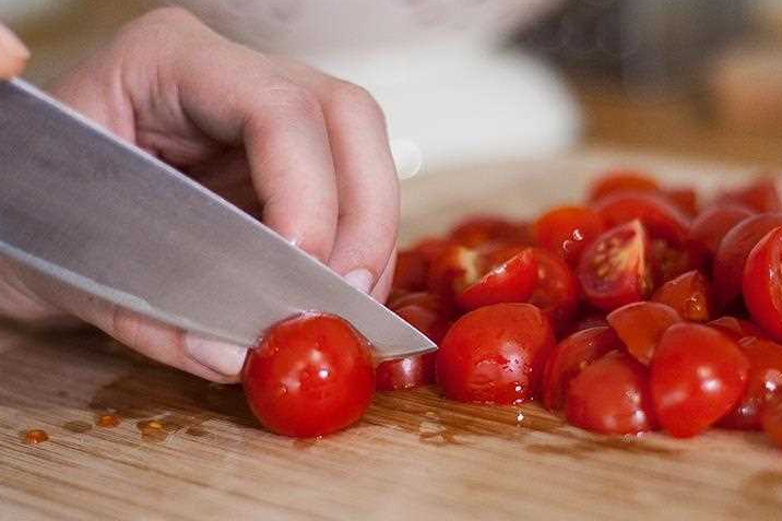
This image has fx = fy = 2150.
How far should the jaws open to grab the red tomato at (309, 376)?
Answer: 1 inch or so.
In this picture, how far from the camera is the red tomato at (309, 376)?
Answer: I'd estimate 17 inches.
